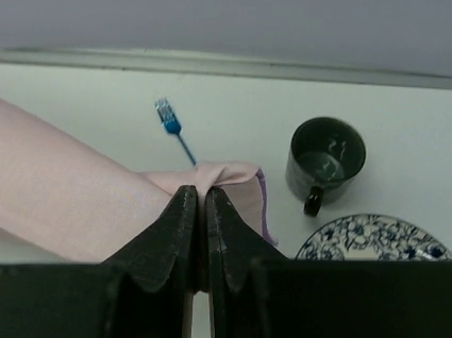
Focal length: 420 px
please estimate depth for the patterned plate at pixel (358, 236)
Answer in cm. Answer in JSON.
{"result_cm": 52.4}
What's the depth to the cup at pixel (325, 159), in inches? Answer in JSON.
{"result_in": 22.1}
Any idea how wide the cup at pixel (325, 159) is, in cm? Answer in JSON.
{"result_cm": 10.8}
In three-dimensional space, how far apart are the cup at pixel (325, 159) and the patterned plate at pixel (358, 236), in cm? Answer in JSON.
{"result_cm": 10.6}
